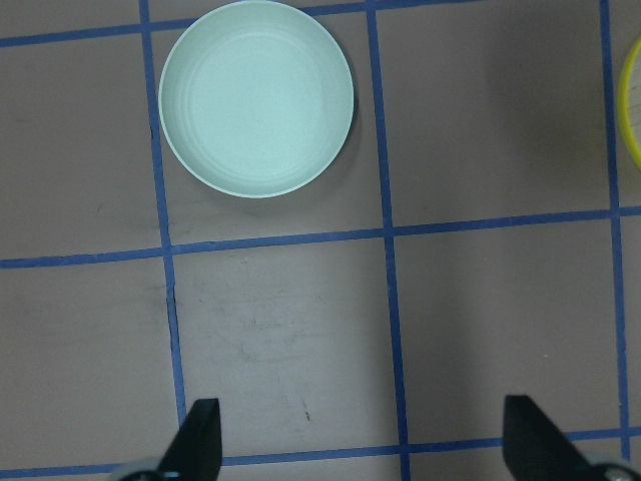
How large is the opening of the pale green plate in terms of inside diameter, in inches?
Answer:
About 7.5 in
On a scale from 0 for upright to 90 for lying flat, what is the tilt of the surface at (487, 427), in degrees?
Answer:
About 90 degrees
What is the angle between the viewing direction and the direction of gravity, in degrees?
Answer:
About 3 degrees
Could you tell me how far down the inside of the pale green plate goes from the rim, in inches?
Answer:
About 0.9 in
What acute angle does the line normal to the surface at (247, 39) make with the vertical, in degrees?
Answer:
About 12 degrees
